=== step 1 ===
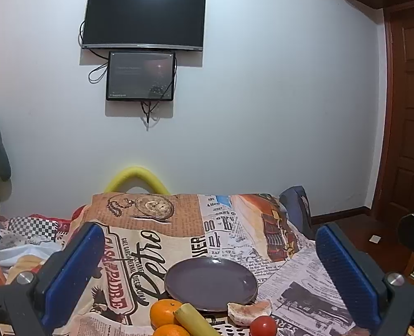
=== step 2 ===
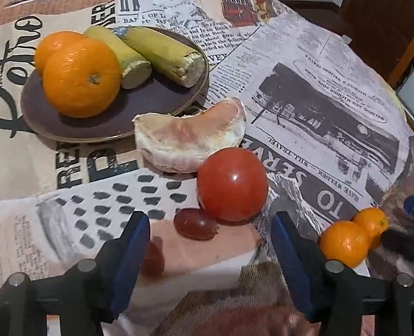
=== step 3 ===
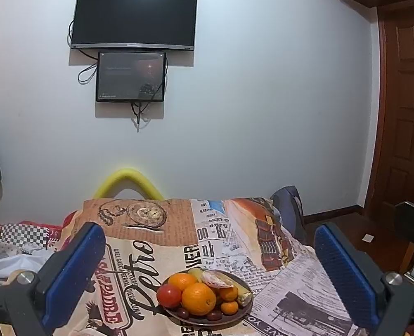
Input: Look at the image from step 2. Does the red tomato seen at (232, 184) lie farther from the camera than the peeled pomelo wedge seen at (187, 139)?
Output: no
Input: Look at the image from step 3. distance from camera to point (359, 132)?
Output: Roughly 1.97 meters from the viewpoint.
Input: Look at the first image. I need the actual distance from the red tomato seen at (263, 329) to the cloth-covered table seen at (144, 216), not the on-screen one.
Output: Roughly 0.50 meters.
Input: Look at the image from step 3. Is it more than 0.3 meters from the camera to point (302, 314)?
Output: yes
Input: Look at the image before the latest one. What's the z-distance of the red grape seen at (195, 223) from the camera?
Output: I'd say 0.15 meters.
